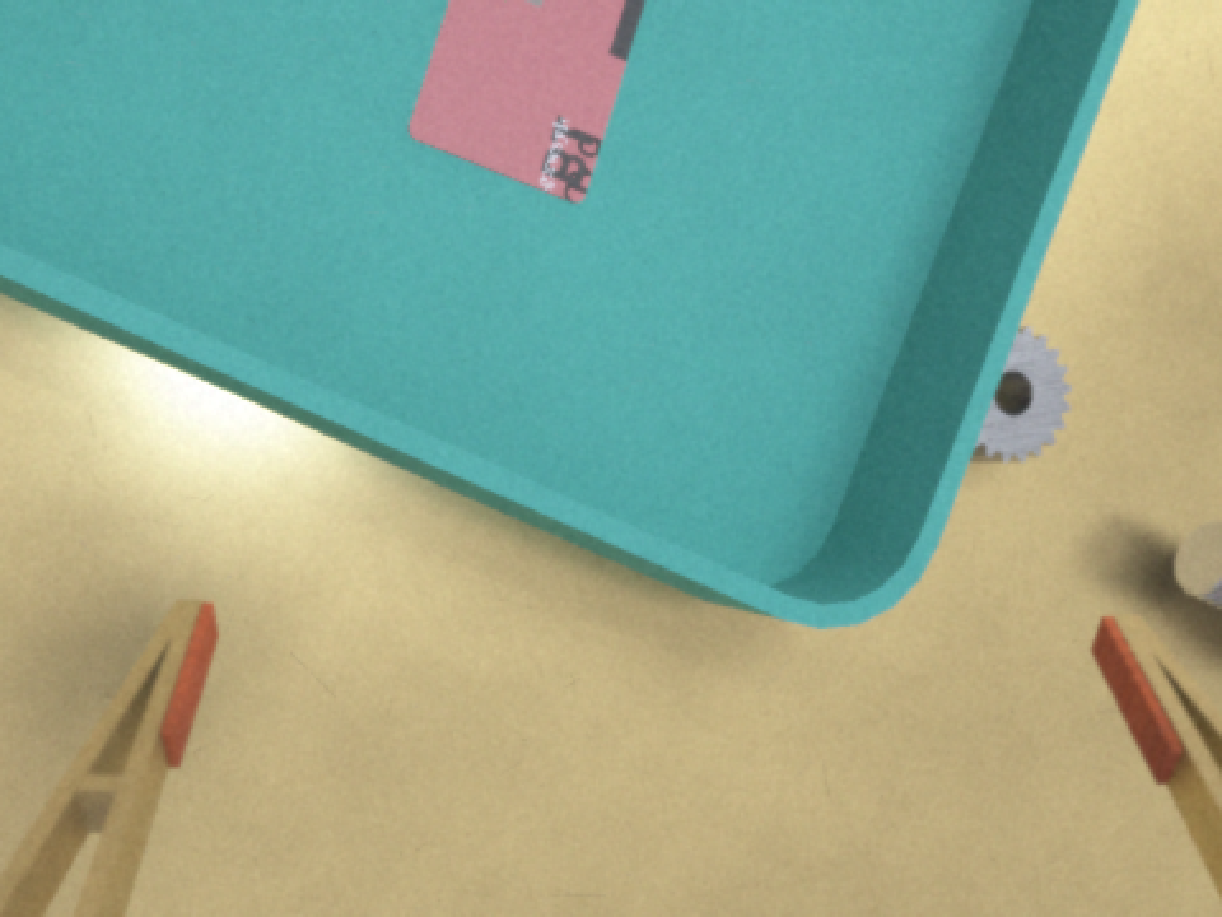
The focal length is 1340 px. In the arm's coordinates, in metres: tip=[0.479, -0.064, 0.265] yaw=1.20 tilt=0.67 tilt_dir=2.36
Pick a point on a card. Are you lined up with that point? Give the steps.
Card: pixel (528, 87)
Going straight down, the gripper lands at: (298, 516)
Error right in the picture ≈ 0.062 m
Error up in the picture ≈ 0.122 m
Picture right, in the arm's axes = (cos(yaw), sin(yaw)) = (cos(1.20), sin(1.20)) = (0.362, 0.932)
Picture up, in the arm's axes = (-sin(yaw), cos(yaw)) = (-0.932, 0.362)
Move = error right × picture right + error up × picture up = 0.062 × (0.362, 0.932) + 0.122 × (-0.932, 0.362) = (-0.091, 0.102) m
Target = tip + move = (0.479, -0.064) + (-0.091, 0.102) = (0.388, 0.038) m
Length of the move = √((-0.091)² + 0.102²) = 0.137 m
Lined up (within 0.02 m)? 0.137 ≥ 0.02, so no
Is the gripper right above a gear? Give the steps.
Gear: pixel (1024, 403)
Going straight down, the gripper lands at: (298, 516)
Error right in the picture ≈ 0.217 m
Error up in the picture ≈ 0.035 m
Picture right, in the arm's axes = (cos(yaw), sin(yaw)) = (cos(1.20), sin(1.20)) = (0.362, 0.932)
Picture up, in the arm's axes = (-sin(yaw), cos(yaw)) = (-0.932, 0.362)
Move = error right × picture right + error up × picture up = 0.217 × (0.362, 0.932) + 0.035 × (-0.932, 0.362) = (0.046, 0.215) m
Target = tip + move = (0.479, -0.064) + (0.046, 0.215) = (0.525, 0.151) m
Length of the move = √(0.046² + 0.215²) = 0.220 m
Lined up (within 0.02 m)? 0.220 ≥ 0.02, so no
